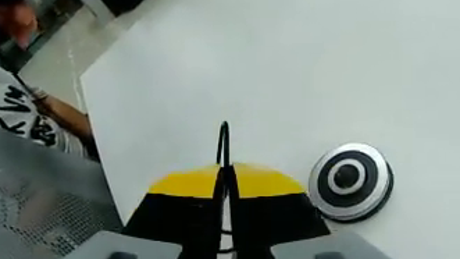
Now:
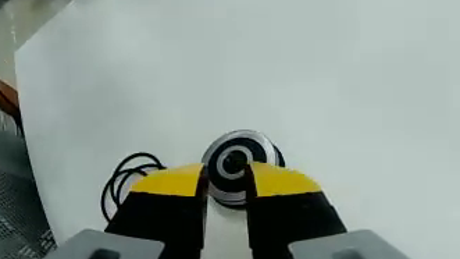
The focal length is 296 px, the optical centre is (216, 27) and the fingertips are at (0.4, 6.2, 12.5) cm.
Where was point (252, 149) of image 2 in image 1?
[362, 161]
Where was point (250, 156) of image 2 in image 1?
[363, 171]
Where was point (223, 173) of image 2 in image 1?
[333, 187]
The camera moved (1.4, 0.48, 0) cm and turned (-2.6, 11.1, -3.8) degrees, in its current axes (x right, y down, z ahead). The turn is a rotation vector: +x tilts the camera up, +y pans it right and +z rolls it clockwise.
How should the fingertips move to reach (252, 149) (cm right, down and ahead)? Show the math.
In image 1: (362, 161)
Lens distortion: too large to triangulate
Depth ≈ 13.8 cm
Right of the camera ≈ 1.8 cm
Down from the camera ≈ 6.1 cm
From the fingertips = (right, down, depth) - fingertips = (1.8, 6.1, 13.8) - (0.4, 6.2, 12.5) = (1.4, -0.1, 1.3) cm
Would the fingertips close on that exact spot? maybe
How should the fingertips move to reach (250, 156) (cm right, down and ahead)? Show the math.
In image 1: (363, 171)
Lens distortion: too large to triangulate
Depth ≈ 13.4 cm
Right of the camera ≈ 1.7 cm
Down from the camera ≈ 6.3 cm
From the fingertips = (right, down, depth) - fingertips = (1.7, 6.3, 13.4) - (0.4, 6.2, 12.5) = (1.3, 0.1, 0.9) cm
Would the fingertips close on that exact spot? maybe
